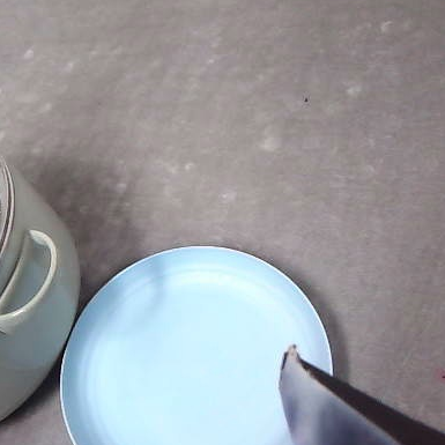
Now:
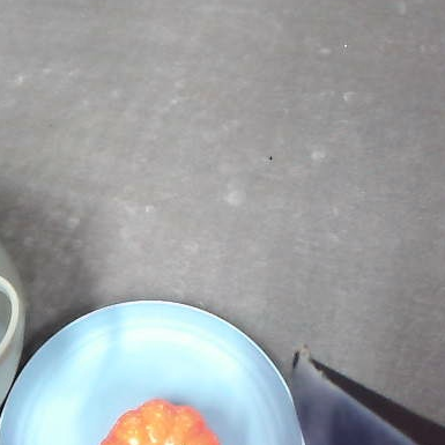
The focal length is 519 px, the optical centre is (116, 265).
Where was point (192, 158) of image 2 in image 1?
[229, 113]
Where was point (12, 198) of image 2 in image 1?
[68, 173]
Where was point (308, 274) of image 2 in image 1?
[343, 207]
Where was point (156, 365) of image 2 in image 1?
[198, 305]
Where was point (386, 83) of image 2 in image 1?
[426, 6]
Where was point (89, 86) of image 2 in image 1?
[131, 60]
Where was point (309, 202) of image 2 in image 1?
[344, 138]
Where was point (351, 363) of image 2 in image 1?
[387, 286]
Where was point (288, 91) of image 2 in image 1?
[323, 31]
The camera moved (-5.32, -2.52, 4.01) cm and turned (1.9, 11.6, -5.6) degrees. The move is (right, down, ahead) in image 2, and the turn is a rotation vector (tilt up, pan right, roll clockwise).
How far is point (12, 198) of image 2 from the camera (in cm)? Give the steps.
In image 1: (68, 173)
Lens distortion: small
With the camera's turn undone = (68, 173) rotated by (-1.9, -11.6, 5.6) degrees = (-32, 178)
Shift in x = -32 - 12 = -44 px
Pixels from centre = -32 - 116 = -148 px
Depth = (focal length * move right - pixels from centre * move ahead) / shift = (519 * (-5.32) - (-148) * 4.01) / (-44) = (-2761.08 - (-593.48)) / (-44) = -2167.6 / (-44) = 49.3 cm
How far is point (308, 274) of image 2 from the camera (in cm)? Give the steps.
In image 1: (343, 207)
Lens distortion: small
With the camera's turn undone = (343, 207) rotated by (-1.9, -11.6, 5.6) degrees = (230, 244)
Shift in x = 230 - 308 = -78 px
Pixels from centre = 230 - 116 = 114 px
Depth = (focal length * move right - pixels from centre * move ahead) / shift = (519 * (-5.32) - 114 * 4.01) / (-78) = (-2761.08 - 457.14) / (-78) = -3218.22 / (-78) = 41.3 cm
